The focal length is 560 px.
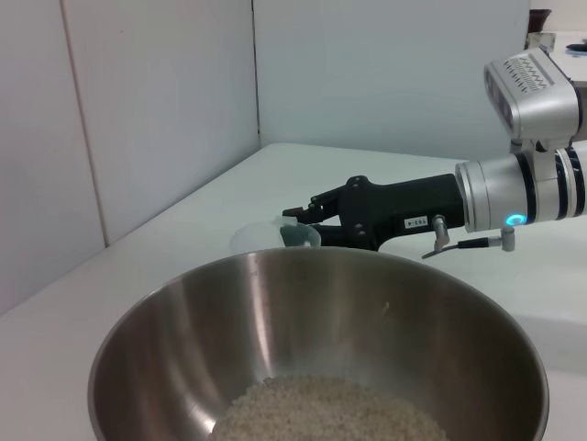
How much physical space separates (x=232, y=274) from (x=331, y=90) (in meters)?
0.54

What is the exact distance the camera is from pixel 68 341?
0.45m

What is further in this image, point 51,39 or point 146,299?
point 51,39

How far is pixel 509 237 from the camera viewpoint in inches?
18.13

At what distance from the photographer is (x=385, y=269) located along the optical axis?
1.246 feet

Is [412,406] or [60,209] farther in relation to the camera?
[60,209]

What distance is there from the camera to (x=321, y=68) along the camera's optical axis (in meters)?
0.85

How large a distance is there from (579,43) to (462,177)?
1799 millimetres

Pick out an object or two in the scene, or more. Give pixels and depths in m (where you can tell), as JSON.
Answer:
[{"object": "rice", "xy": [322, 412], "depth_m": 0.360}, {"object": "clear grain cup", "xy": [262, 239]}]

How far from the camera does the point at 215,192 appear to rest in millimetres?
721

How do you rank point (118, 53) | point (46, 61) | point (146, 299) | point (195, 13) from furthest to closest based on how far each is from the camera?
point (195, 13), point (118, 53), point (46, 61), point (146, 299)

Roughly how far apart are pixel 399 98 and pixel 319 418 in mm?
592

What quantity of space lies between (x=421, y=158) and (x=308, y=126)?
189 millimetres

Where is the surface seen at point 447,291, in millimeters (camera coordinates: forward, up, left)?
(347, -43, -99)

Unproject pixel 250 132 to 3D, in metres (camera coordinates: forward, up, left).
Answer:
(0.882, 0.142, 0.058)

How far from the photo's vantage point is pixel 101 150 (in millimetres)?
564

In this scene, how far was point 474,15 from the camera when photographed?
76.8 centimetres

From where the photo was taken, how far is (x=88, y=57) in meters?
0.53
